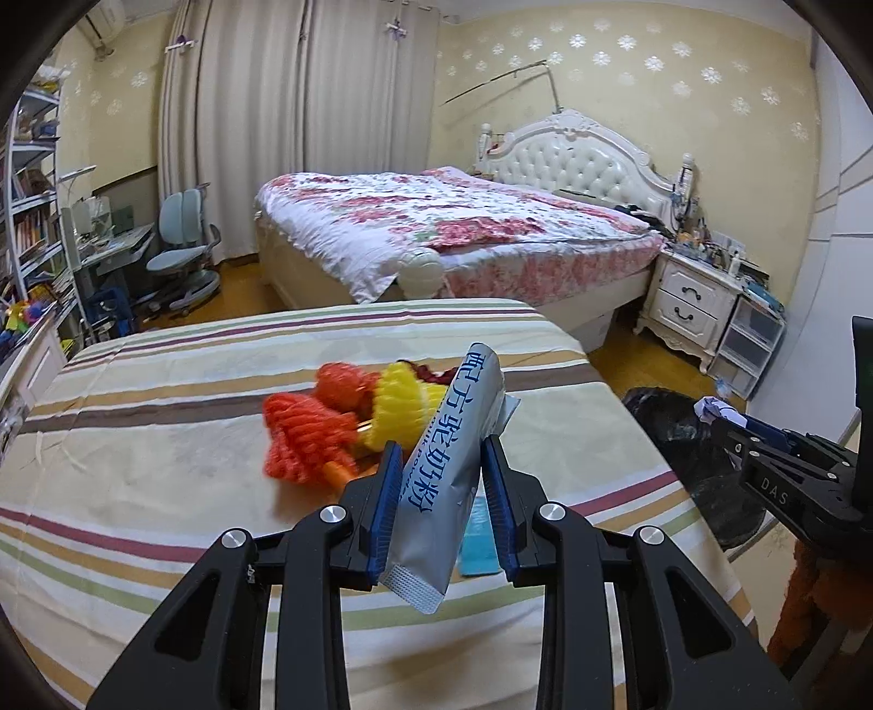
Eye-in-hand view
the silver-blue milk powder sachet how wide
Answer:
approx. 0.025 meters
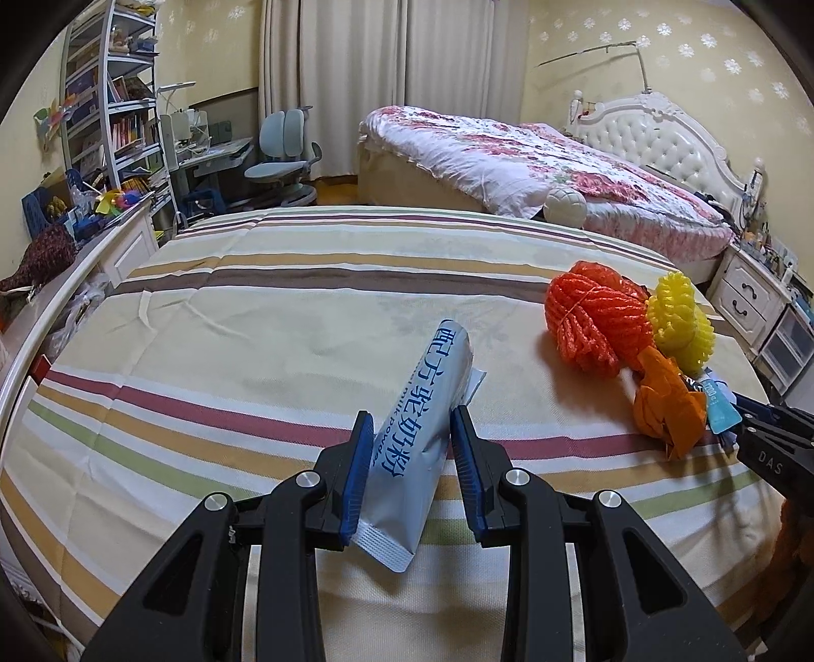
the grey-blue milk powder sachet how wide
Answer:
approx. 0.027 meters
